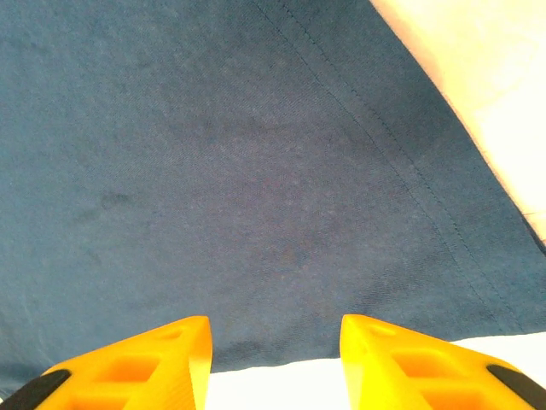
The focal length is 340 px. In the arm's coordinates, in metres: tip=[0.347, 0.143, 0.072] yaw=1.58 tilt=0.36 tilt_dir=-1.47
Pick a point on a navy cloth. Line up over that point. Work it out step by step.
Navy cloth: pixel (252, 166)
Spot straight below the gripper: (323, 224)
Offset right in the picture ≈ -0.031 m
Offset up in the picture ≈ 0.022 m
Picture right, in the arm's axes = (cos(yaw), sin(yaw)) = (cos(1.58), sin(1.58)) = (-0.009, 1.000)
Picture up, in the arm's axes = (-sin(yaw), cos(yaw)) = (-1.000, -0.009)
Move = offset right × picture right + offset up × picture up = -0.031 × (-0.009, 1.000) + 0.022 × (-1.000, -0.009) = (-0.022, -0.031) m
Goal = tip + move = (0.347, 0.143) + (-0.022, -0.031) = (0.325, 0.112) m
Distance to move = √((-0.022)² + (-0.031)²) = 0.038 m
Lined up before moving (within 0.02 m)? 0.038 ≥ 0.02, so no
